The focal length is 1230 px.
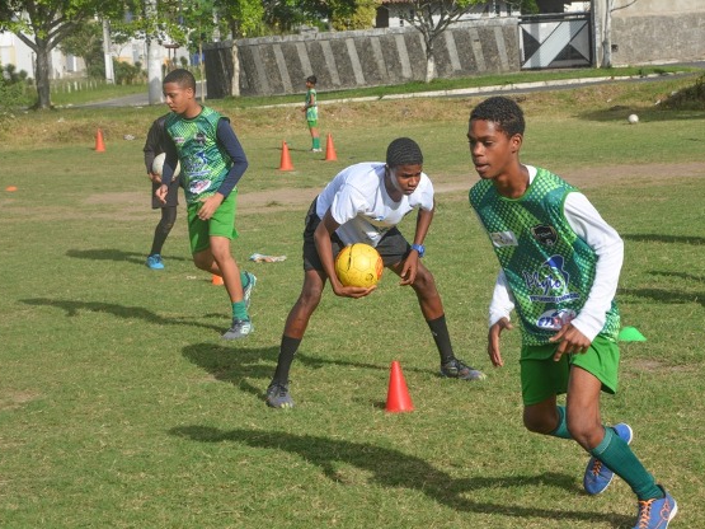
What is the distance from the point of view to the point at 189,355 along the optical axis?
1006 centimetres

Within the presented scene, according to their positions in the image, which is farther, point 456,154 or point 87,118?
point 87,118

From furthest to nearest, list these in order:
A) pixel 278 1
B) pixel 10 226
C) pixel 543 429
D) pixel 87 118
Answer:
1. pixel 278 1
2. pixel 87 118
3. pixel 10 226
4. pixel 543 429

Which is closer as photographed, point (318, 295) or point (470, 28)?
point (318, 295)

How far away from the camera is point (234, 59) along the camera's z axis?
47.8 meters

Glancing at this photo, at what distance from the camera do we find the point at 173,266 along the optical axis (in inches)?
595

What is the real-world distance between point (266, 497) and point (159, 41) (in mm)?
41402

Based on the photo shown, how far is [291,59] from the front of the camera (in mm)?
48845

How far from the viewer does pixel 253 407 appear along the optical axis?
8360 millimetres

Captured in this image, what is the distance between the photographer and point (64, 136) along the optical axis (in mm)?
35821

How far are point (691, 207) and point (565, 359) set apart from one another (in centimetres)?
1170

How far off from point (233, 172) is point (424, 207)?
2.37 metres

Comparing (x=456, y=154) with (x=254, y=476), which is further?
(x=456, y=154)

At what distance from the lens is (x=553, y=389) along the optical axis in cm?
587

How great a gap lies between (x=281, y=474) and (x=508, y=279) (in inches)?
74.5

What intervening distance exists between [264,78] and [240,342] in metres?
39.1

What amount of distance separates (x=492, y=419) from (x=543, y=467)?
993 millimetres

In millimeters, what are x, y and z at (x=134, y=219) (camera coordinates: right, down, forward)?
(-3509, -724, 19762)

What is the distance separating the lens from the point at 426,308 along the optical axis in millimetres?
8947

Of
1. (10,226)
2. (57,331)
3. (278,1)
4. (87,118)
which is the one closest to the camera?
(57,331)

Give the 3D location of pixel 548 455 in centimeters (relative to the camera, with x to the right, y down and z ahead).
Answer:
(112, 109, 701)

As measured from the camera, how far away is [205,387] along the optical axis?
29.4 feet

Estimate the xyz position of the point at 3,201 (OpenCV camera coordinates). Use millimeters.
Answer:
(-6420, -1156, 22641)
